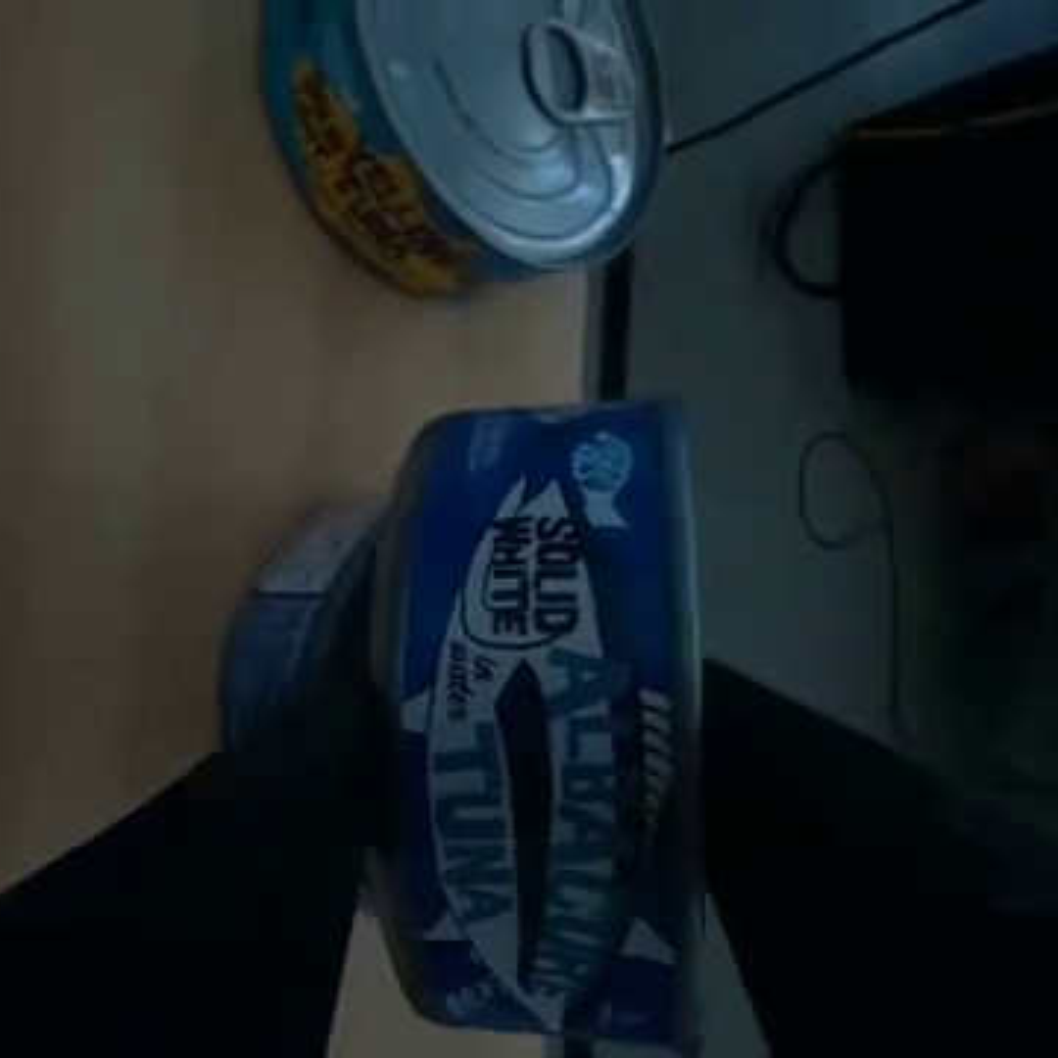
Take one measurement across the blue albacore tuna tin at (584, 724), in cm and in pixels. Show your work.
Actual span ≈ 2.8 cm
Edge pixels: (392, 724), (695, 724)
Span in pixels = 695 − 392 = 303 px
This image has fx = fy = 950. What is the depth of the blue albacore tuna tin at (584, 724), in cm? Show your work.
Distance = focal length × actual span / span in pixels = 950 × 2.8 / 303 = 8.8 cm
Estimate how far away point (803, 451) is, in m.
1.92
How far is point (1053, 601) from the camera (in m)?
2.26
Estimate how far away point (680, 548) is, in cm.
9.0
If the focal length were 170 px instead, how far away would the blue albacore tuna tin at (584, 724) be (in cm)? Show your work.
Distance = focal length × actual span / span in pixels = 170 × 2.8 / 303 = 1.6 cm
